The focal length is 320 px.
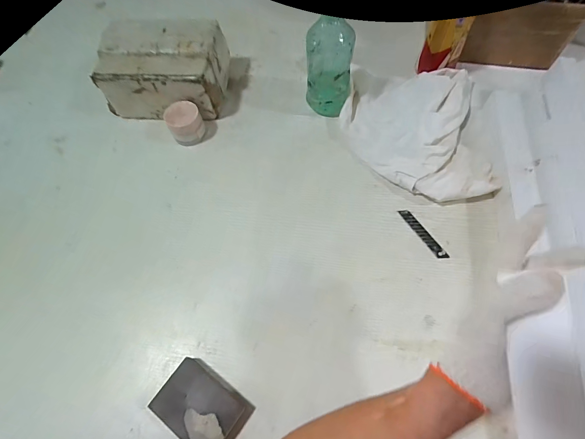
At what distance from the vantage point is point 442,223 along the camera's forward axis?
507 millimetres

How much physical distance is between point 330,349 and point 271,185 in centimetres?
28.7

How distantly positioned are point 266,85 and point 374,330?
20.33 inches

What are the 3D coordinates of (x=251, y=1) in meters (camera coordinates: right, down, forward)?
(-0.115, -0.615, 0.891)

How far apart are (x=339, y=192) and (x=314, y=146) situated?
0.360ft

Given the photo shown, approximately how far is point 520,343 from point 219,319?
36.1cm

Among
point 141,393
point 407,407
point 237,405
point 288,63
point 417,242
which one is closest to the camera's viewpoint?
point 407,407

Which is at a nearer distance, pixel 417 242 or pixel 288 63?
pixel 417 242

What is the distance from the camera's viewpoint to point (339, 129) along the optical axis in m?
0.588

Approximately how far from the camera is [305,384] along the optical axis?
412mm

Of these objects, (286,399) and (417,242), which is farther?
(417,242)

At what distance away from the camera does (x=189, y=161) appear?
0.584 m

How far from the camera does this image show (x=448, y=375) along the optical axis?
259 millimetres

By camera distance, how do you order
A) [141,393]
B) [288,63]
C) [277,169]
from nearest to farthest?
[141,393]
[277,169]
[288,63]

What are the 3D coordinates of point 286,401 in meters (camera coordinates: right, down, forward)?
(-0.007, 0.234, 0.406)

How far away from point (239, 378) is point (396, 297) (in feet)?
0.806

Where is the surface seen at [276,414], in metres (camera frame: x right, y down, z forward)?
(-0.020, 0.246, 0.400)

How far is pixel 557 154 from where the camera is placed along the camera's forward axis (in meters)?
0.480

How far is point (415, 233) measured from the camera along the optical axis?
1.635 ft

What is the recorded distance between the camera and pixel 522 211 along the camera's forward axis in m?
0.456

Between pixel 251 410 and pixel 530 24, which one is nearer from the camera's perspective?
pixel 251 410

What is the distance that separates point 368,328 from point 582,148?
0.409m

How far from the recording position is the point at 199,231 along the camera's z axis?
509mm
